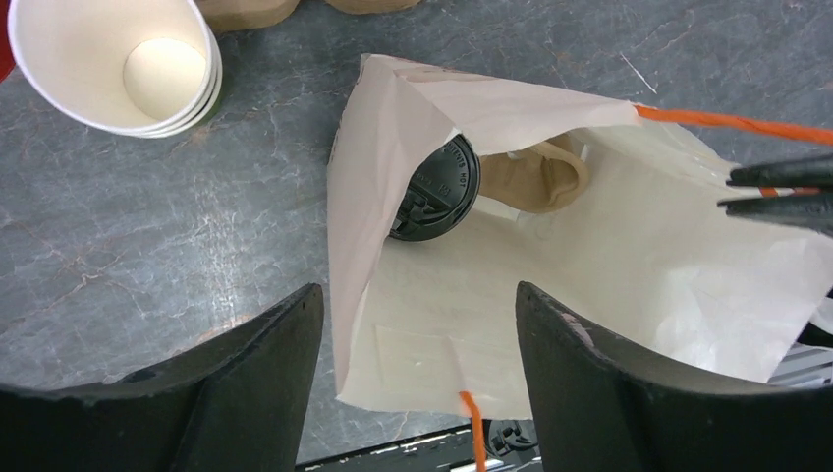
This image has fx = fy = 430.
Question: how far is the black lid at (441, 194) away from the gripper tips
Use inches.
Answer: 5.7 in

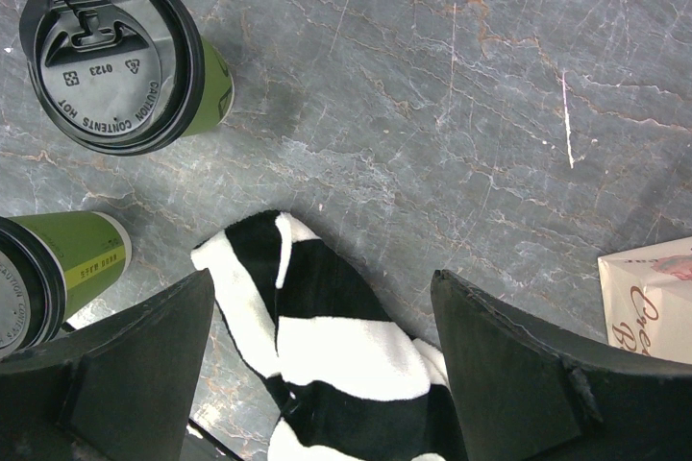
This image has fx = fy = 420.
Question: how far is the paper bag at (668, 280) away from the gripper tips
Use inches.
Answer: 9.3 in

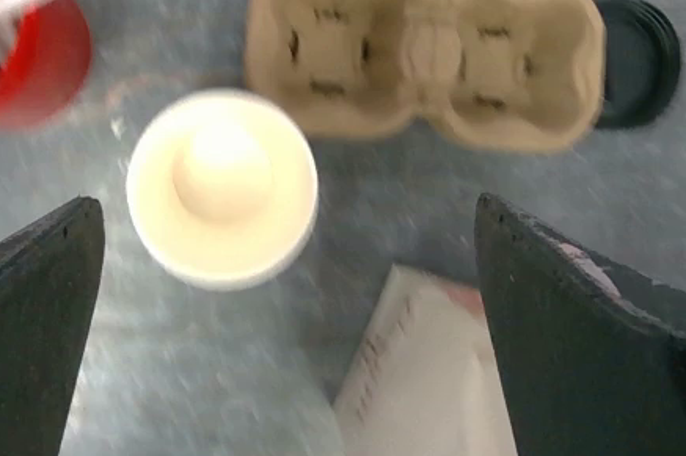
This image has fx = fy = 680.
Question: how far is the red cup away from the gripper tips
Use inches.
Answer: 8.5 in

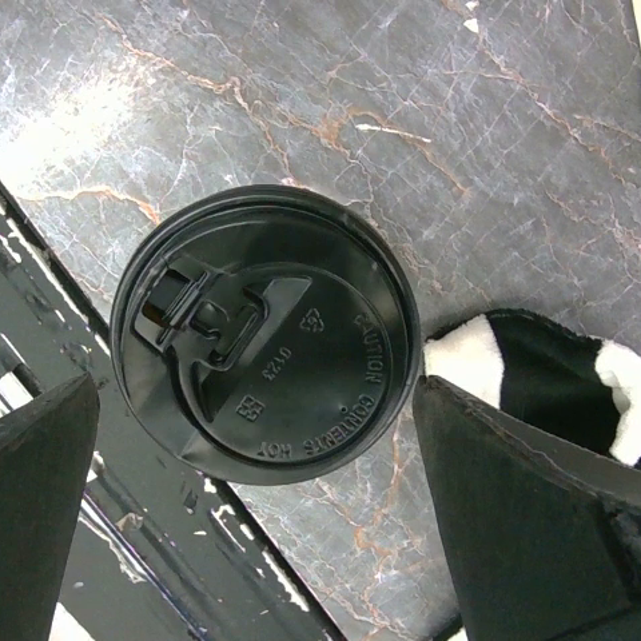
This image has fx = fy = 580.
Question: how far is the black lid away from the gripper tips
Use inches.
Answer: 0.6 in

